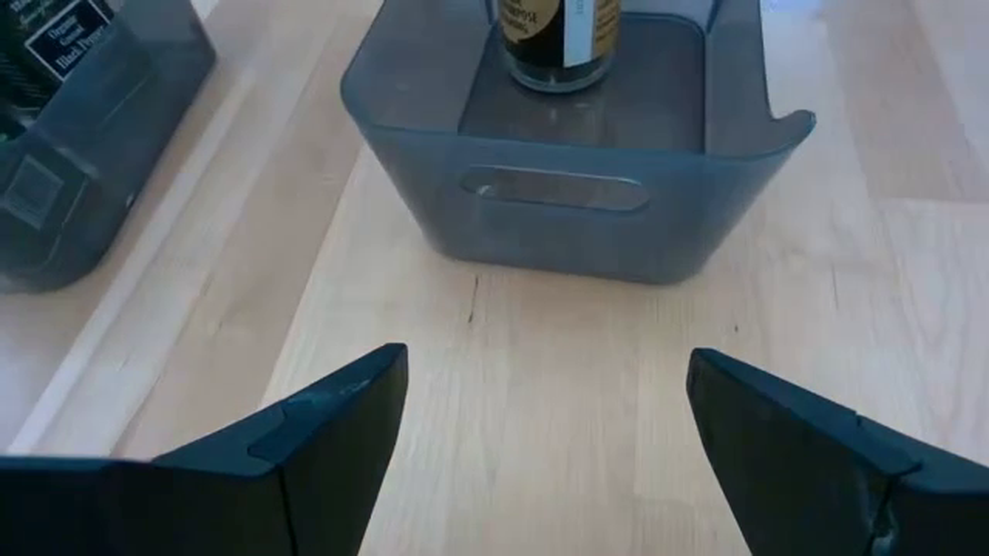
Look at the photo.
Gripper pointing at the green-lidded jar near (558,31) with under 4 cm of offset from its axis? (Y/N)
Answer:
N
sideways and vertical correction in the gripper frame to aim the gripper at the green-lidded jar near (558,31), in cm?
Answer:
right by 1.6 cm; up by 8.5 cm
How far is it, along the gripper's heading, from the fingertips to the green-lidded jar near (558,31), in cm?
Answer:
14.9 cm
